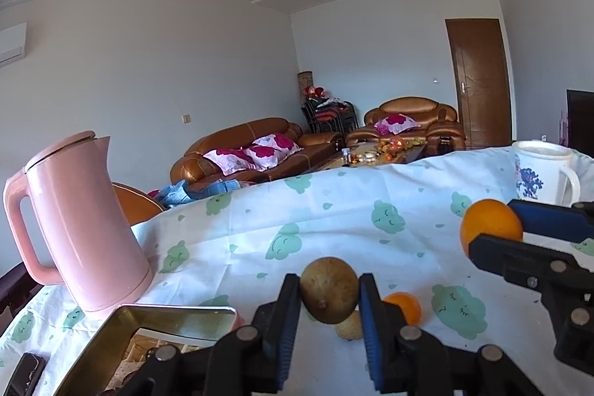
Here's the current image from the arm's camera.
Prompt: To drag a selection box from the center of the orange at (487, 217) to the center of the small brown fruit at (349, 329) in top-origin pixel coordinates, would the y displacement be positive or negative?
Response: Positive

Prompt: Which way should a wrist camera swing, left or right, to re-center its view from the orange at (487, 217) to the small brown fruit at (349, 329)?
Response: Left

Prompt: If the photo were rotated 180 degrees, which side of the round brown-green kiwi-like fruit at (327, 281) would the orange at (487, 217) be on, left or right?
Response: Left

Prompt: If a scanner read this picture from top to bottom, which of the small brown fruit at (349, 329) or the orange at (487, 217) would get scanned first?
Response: The orange

